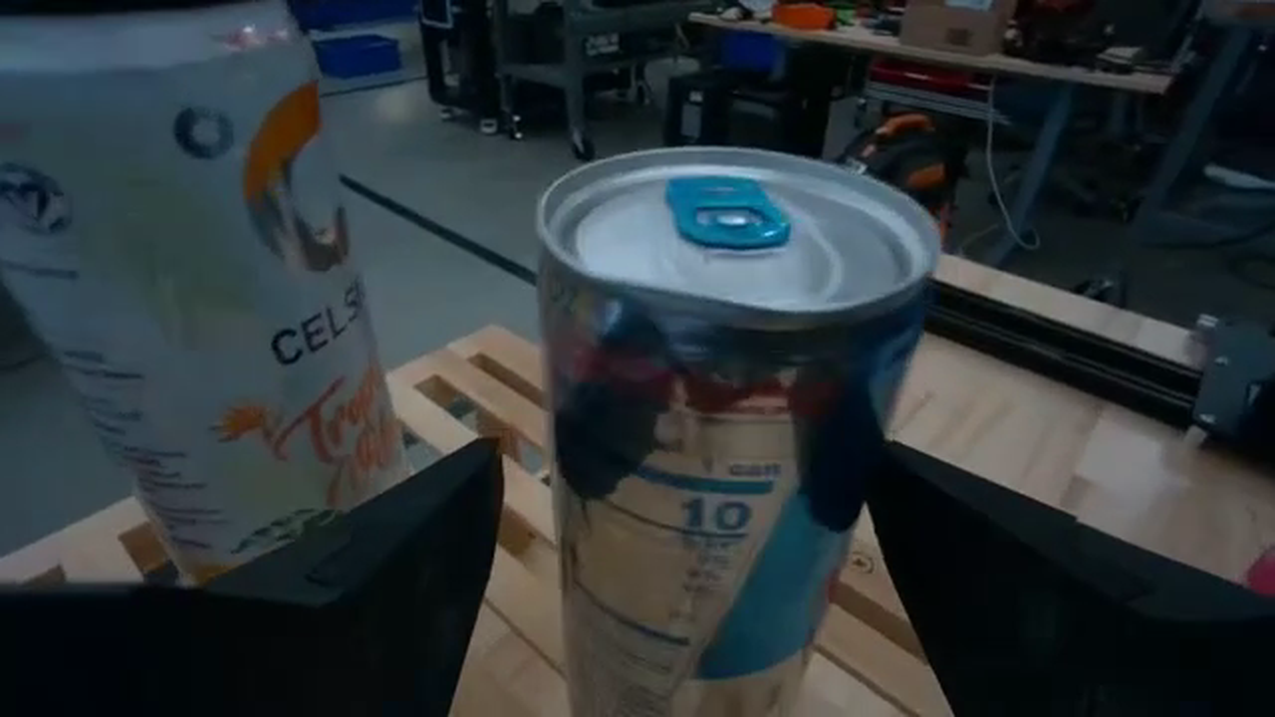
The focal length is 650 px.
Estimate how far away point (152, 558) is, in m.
0.202
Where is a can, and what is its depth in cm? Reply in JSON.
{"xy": [738, 259], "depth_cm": 7.4}
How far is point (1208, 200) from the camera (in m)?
2.408
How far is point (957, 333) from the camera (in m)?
0.617
